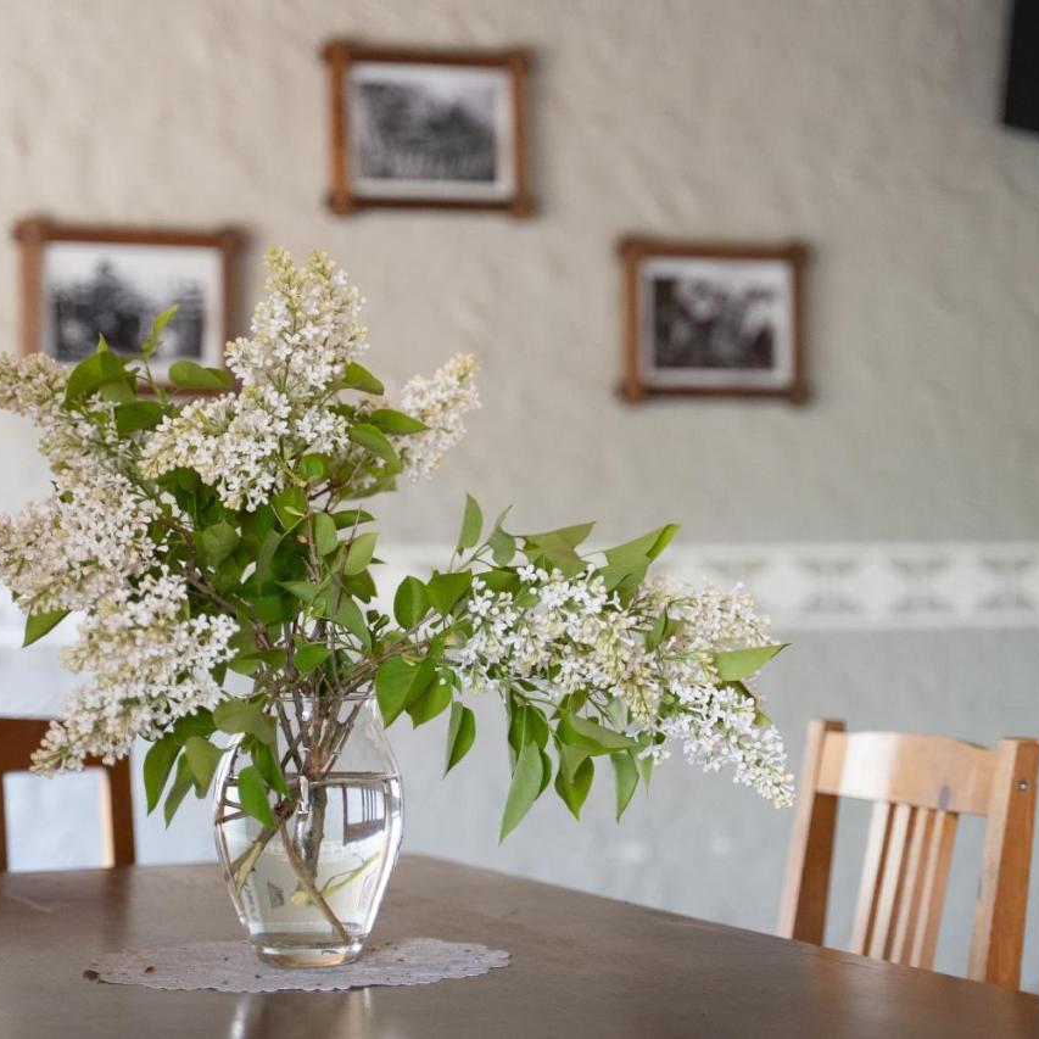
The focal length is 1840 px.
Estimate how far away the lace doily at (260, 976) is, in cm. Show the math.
Edges: (87, 968), (508, 962)
Actual span ≈ 36.5 cm
Span in the image = √((508 - 87)² + (968 - 962)²) = 421 px
Distance from the camera = focal length × actual span / span in the image = 1840 × 36.5 / 421 = 159.5 cm
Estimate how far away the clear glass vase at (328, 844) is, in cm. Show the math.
Edges: (344, 700), (344, 965)
Actual span ≈ 22.0 cm
Span in the image = 965 - 700 = 265 px
Distance from the camera = focal length × actual span / span in the image = 1840 × 22.0 / 265 = 152.8 cm
